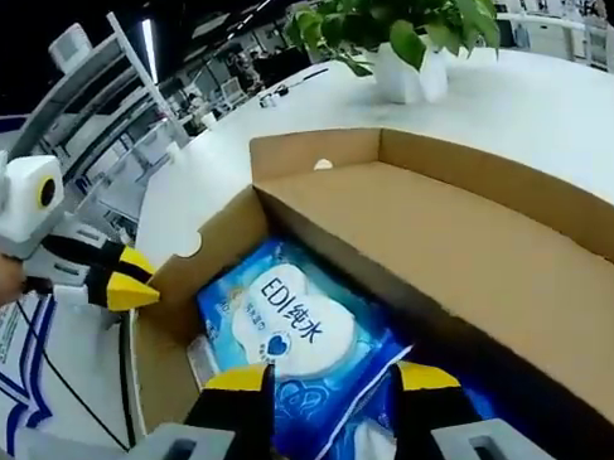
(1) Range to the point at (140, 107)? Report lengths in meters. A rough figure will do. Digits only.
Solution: 1.90
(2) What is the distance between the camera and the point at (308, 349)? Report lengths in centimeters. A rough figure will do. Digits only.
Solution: 15
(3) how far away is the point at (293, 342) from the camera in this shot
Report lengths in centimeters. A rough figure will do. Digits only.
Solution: 16
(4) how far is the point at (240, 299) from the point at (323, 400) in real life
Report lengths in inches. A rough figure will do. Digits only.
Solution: 5
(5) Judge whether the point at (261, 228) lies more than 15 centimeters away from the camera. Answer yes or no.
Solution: Yes.
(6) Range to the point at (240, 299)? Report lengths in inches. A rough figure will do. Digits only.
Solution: 8
